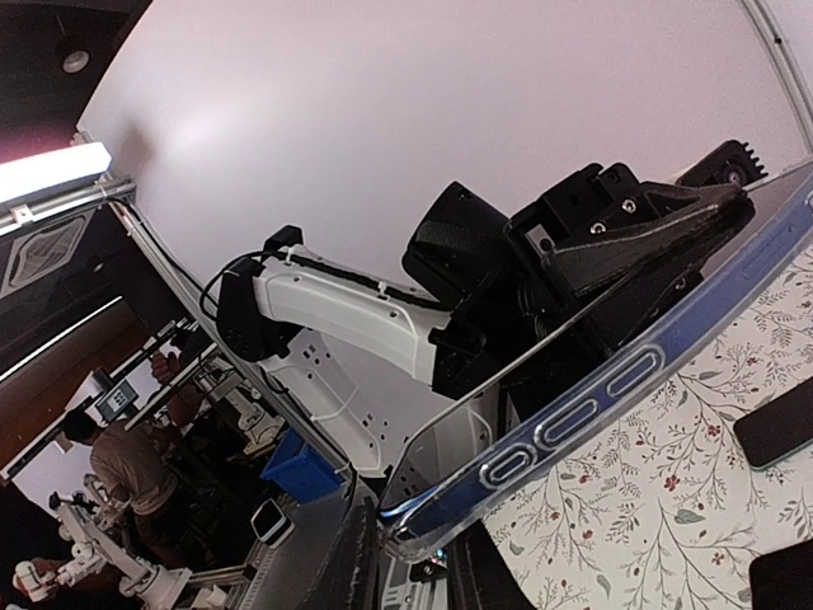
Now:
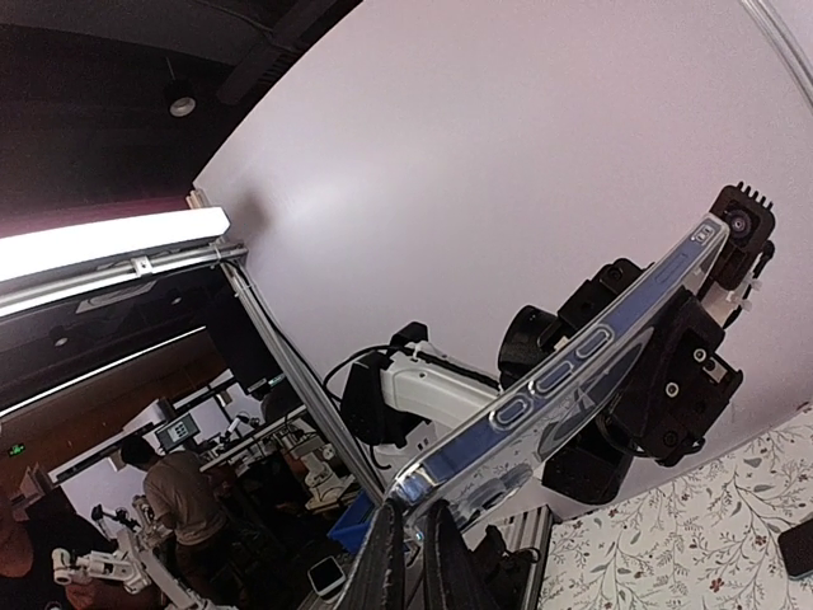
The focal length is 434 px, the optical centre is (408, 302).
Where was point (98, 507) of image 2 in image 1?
[54, 495]
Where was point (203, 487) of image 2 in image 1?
[149, 451]
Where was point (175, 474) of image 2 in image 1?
[120, 443]
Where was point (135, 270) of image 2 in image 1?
[15, 220]
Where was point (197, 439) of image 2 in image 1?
[137, 404]
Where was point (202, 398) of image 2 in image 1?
[137, 362]
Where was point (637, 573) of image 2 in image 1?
[582, 477]
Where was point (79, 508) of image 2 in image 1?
[35, 500]
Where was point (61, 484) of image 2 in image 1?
[13, 479]
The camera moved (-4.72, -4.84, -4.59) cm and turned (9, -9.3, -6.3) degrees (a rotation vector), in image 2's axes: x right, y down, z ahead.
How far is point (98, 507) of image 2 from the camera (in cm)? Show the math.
In image 1: (54, 495)
Lens distortion: too large to triangulate
Depth ~ 242.2 cm
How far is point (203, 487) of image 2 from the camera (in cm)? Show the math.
In image 1: (149, 451)
Lens distortion: too large to triangulate
Depth ~ 242.0 cm
